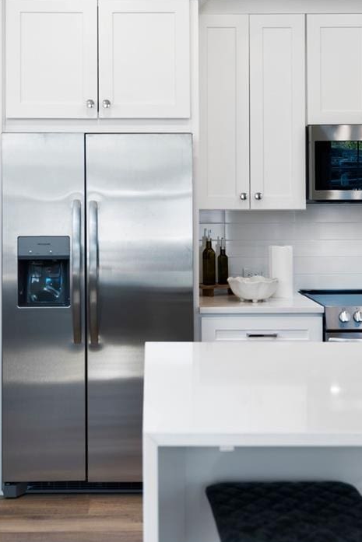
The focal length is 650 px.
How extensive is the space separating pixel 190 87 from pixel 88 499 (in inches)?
77.8

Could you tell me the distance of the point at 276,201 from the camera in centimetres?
341

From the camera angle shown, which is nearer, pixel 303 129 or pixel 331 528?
pixel 331 528

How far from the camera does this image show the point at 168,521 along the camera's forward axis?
1.48 metres

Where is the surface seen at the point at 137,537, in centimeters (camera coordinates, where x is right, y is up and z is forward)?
(-18, -107, 263)

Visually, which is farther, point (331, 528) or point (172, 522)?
point (172, 522)

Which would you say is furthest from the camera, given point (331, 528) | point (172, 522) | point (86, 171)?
point (86, 171)

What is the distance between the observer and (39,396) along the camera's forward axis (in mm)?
2990

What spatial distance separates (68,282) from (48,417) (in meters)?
0.63

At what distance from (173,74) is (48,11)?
0.65 meters

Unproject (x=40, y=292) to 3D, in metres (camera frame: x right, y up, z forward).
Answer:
(-0.65, -0.10, 3.00)

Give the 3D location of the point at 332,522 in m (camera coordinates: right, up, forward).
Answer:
(0.29, -0.48, 1.26)

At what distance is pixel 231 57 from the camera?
3.37 meters

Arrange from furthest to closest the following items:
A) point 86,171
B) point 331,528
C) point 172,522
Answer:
point 86,171 → point 172,522 → point 331,528

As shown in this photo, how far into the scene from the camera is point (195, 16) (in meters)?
3.04

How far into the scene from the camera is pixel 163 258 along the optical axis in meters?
2.98

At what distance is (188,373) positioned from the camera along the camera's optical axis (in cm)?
164

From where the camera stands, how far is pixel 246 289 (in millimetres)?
3218

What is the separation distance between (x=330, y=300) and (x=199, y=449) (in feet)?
6.49

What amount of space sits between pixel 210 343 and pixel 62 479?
1321mm

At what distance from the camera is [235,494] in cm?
139

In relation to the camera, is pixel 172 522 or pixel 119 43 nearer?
pixel 172 522

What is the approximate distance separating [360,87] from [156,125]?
113 cm
